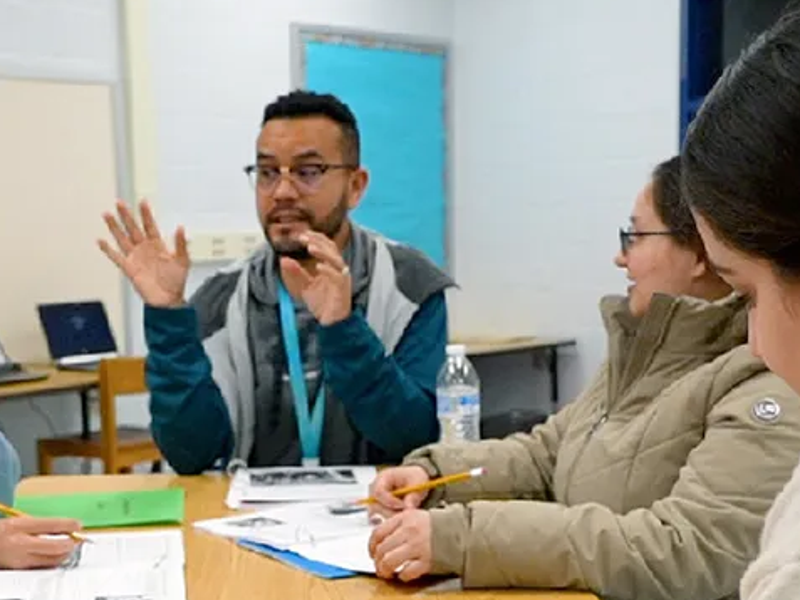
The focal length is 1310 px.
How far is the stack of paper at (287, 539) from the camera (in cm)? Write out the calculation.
Edges: (196, 526), (372, 526)
True span ≈ 28.6 cm
Span in pixels = 372 - 196 = 176 px
Distance = focal length × true span / span in pixels = 1310 × 28.6 / 176 = 212.9 cm
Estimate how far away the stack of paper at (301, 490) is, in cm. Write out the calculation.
Edges: (229, 489), (373, 481)
True span ≈ 27.6 cm
Span in pixels = √((373 - 229)² + (489 - 481)²) = 144 px
Distance = focal length × true span / span in pixels = 1310 × 27.6 / 144 = 251.1 cm
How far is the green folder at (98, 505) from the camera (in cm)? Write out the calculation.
Edges: (15, 508), (184, 500)
True span ≈ 30.5 cm
Span in pixels = √((184 - 15)² + (508 - 500)²) = 169 px
Distance = focal length × true span / span in pixels = 1310 × 30.5 / 169 = 236.4 cm
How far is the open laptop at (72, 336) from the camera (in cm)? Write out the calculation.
Edges: (43, 333), (114, 334)
True span ≈ 27.6 cm
Span in pixels = √((114 - 43)² + (334 - 333)²) = 71 px
Distance = focal length × true span / span in pixels = 1310 × 27.6 / 71 = 509.2 cm
